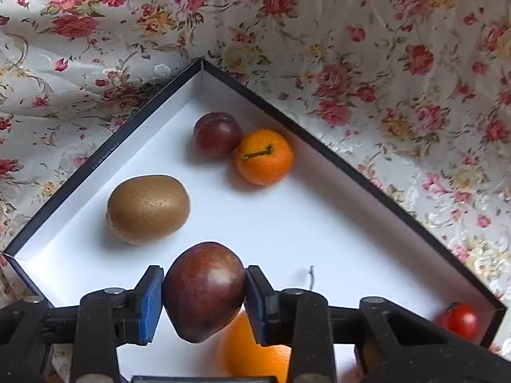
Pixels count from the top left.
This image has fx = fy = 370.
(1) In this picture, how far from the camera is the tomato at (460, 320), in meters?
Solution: Maybe 0.215 meters.
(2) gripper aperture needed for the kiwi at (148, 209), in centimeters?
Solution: About 5.6 centimeters.
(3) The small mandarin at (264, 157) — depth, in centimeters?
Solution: 25.8 centimeters, roughly.
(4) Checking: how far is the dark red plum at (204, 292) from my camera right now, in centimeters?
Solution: 12.6 centimeters.
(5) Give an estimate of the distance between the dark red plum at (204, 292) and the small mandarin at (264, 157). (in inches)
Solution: They're about 5.9 inches apart.
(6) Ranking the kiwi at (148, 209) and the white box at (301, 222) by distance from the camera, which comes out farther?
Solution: The white box is further.
